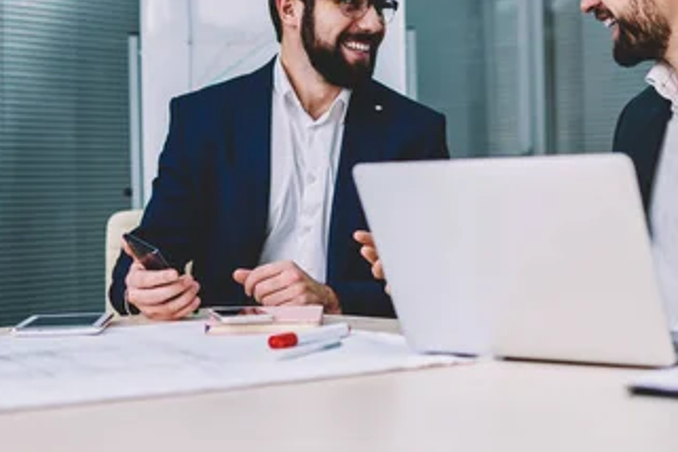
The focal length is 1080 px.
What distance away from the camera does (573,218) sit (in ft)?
3.38

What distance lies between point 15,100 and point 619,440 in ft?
13.5

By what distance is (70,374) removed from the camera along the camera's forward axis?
1203mm

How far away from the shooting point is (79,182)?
186 inches

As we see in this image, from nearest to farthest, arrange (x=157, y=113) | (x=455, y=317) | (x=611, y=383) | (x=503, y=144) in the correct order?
(x=611, y=383), (x=455, y=317), (x=157, y=113), (x=503, y=144)

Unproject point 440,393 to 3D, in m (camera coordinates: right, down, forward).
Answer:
(0.10, 0.16, 1.01)

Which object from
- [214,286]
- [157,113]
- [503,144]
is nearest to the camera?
[214,286]

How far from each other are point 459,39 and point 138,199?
1725 millimetres

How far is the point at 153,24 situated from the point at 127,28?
70 cm

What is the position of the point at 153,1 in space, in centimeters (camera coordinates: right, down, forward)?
(-72, -87, 423)

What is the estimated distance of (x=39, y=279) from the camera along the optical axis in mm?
4612

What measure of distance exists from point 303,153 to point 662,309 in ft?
5.14

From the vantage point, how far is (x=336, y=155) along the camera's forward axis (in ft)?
8.18

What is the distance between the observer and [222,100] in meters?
2.49

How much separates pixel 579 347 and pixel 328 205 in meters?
1.38

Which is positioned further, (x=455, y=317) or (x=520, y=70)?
(x=520, y=70)

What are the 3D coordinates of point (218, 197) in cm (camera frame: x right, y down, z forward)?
(-26, -6, 242)

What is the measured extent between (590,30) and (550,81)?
0.99 ft

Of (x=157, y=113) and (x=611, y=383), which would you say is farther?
(x=157, y=113)

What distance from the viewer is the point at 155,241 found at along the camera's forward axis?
7.60 feet

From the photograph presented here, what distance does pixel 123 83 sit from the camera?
16.0 feet

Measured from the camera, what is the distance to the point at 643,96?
2.04 metres
